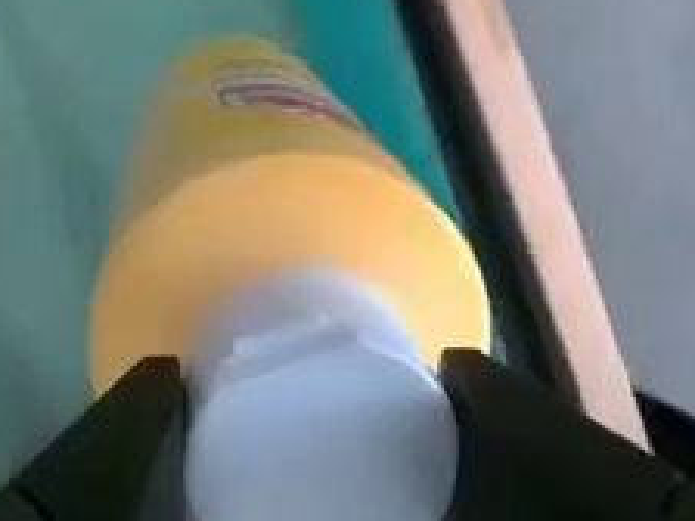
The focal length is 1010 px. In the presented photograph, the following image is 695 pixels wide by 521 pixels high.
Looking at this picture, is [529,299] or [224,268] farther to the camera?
[529,299]

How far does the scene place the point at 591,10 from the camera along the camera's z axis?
1236 mm

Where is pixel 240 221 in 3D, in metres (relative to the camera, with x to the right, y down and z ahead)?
(-0.012, -0.005, 0.114)

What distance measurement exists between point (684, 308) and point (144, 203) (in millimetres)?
1288

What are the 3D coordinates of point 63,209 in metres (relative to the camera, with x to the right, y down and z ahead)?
(-0.080, -0.015, 0.277)

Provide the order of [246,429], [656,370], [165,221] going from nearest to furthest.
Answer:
[246,429], [165,221], [656,370]

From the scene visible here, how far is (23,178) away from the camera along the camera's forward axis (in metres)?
0.272

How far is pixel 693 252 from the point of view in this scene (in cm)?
132.2

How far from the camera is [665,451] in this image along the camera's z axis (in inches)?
14.00

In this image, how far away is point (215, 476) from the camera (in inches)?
3.65

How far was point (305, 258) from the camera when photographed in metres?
0.115

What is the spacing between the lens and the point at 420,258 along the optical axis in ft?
0.386

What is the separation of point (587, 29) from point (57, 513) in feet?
4.084

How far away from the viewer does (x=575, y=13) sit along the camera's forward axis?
4.034 ft

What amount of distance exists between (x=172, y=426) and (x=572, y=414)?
0.114 ft

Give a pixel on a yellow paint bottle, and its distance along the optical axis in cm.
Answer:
(286, 234), 11.5 cm

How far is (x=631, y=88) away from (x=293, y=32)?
41.42 inches

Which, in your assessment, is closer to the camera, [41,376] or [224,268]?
[224,268]
